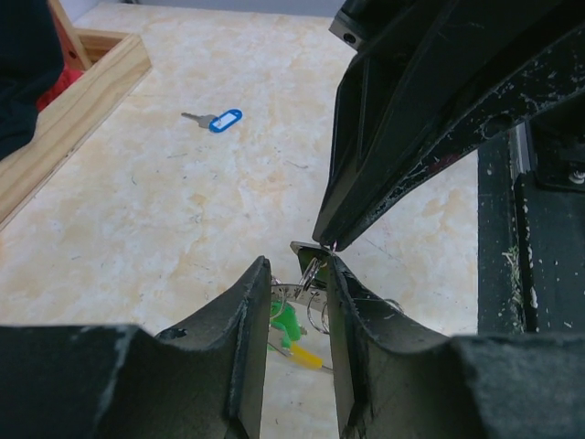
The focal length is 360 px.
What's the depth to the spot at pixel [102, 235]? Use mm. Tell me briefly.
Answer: Maybe 351 mm.
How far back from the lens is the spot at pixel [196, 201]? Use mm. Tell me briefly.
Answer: Roughly 371 mm.
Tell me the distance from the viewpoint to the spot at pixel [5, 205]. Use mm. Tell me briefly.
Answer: Around 360 mm.
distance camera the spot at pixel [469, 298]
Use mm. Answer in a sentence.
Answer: It's 291 mm away.
